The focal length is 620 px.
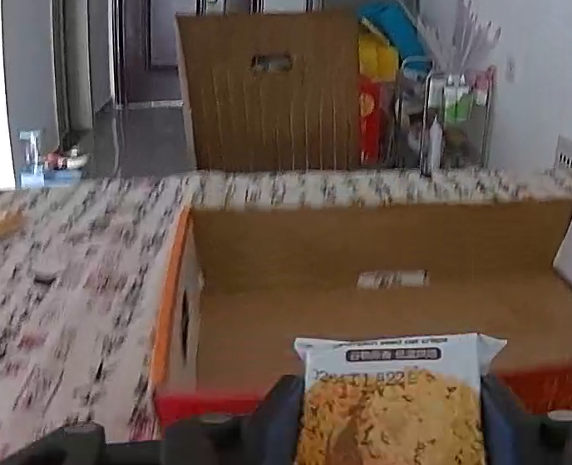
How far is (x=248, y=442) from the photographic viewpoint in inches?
3.93

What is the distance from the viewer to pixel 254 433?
4.03 inches

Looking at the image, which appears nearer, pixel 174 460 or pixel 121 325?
pixel 174 460

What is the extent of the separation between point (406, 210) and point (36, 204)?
1.430 ft

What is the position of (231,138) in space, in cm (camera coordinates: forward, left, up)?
(125.5, 11.3, 18.9)

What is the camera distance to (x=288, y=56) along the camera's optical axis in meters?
1.266

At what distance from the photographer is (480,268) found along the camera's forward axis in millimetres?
508

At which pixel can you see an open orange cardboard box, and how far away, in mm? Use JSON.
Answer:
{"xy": [405, 281], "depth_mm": 500}

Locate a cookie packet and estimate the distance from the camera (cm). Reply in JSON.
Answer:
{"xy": [392, 431], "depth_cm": 12.6}

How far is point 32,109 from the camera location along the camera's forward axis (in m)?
2.995

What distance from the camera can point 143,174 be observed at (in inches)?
125.52

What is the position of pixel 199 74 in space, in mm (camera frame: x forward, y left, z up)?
(1203, 176, 310)

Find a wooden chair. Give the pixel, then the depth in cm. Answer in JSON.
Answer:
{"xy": [272, 90], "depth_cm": 126.3}

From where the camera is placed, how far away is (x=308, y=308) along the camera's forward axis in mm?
465

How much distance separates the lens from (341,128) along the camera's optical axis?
1327 millimetres

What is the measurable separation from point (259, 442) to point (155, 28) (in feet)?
15.931

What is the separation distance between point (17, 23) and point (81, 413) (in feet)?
9.337

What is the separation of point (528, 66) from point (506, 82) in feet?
0.574

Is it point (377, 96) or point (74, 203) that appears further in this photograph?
point (377, 96)

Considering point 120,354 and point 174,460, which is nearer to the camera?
point 174,460
